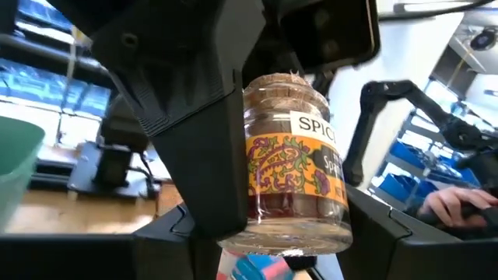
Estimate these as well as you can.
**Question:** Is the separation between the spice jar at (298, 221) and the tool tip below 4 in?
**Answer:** Yep

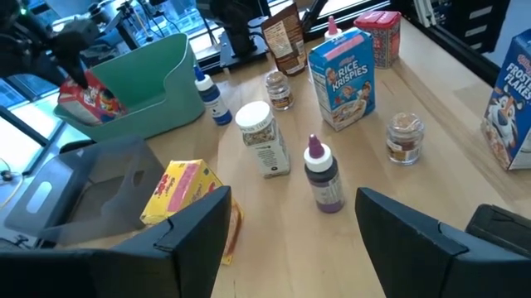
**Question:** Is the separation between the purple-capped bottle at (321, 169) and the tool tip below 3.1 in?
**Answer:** Nope

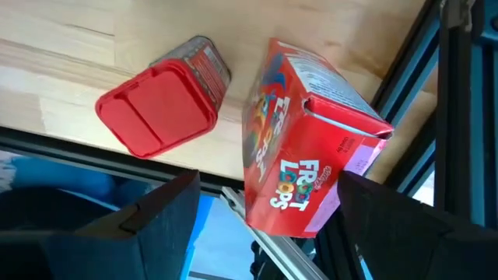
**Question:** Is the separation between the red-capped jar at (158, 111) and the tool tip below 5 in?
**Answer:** Yep

